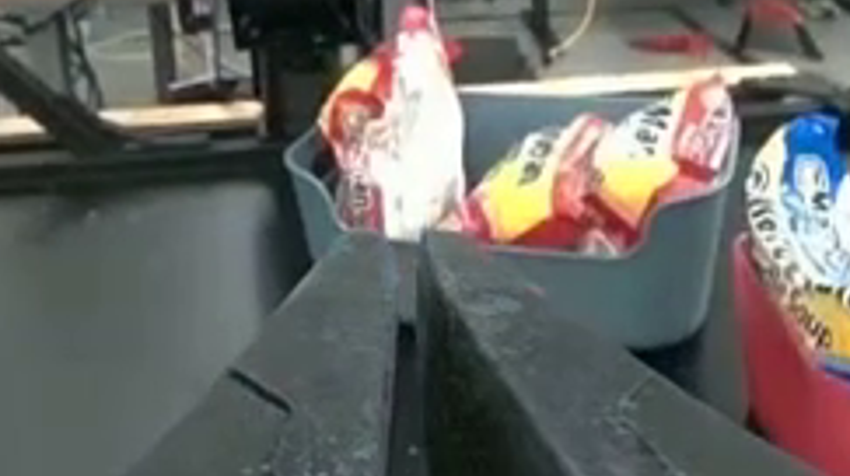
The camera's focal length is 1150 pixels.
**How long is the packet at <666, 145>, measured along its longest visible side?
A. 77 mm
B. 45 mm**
A.

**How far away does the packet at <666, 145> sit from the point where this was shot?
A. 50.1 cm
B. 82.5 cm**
A.

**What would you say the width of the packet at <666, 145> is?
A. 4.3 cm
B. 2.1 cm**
A.

